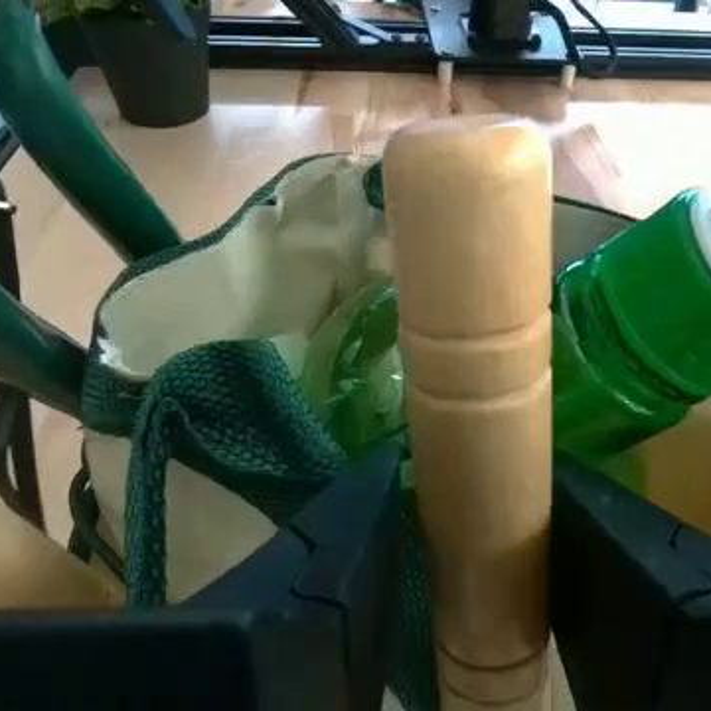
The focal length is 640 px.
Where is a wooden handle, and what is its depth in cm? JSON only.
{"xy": [467, 168], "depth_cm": 6.5}
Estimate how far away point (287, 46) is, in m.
0.531
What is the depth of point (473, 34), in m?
0.550
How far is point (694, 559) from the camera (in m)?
0.065
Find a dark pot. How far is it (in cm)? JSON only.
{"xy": [155, 66], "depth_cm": 42.5}
